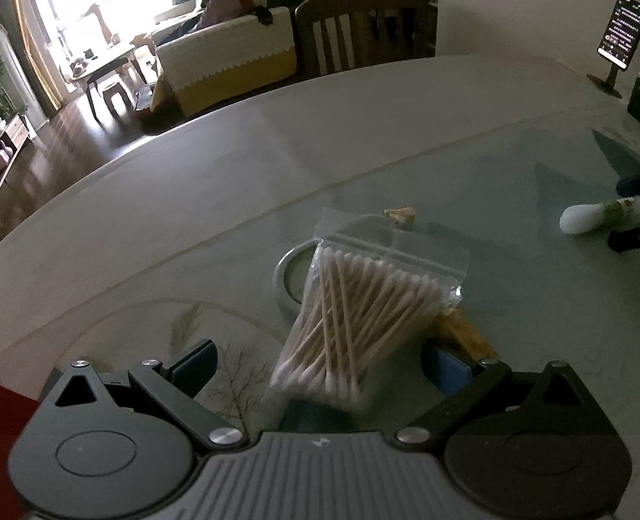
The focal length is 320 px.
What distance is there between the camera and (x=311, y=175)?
238 mm

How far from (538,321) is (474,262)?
0.055 metres

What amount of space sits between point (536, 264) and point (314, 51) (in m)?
0.798

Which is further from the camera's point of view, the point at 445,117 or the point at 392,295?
the point at 445,117

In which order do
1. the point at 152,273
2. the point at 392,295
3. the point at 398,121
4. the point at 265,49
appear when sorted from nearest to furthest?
the point at 392,295 < the point at 152,273 < the point at 398,121 < the point at 265,49

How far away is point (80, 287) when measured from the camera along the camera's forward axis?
205 millimetres

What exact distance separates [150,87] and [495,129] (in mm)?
2545

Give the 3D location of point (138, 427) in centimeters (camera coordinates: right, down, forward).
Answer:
(-3.9, 3.6, 5.4)

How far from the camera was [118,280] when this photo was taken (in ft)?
0.668

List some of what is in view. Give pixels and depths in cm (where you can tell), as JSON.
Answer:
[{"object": "small pale scrap", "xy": [402, 215], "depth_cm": 19.9}, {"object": "stand", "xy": [611, 78]}, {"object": "wooden chair", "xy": [345, 37]}]

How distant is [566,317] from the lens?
151 mm

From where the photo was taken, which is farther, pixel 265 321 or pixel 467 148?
pixel 467 148

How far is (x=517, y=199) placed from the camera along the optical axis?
0.676ft

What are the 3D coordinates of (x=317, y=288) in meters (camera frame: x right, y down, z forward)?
(-0.001, 0.013, 0.146)

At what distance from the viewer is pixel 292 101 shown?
310 mm

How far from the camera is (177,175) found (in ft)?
0.859

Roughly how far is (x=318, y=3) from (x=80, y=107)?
3716 millimetres

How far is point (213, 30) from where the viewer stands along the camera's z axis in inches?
46.97
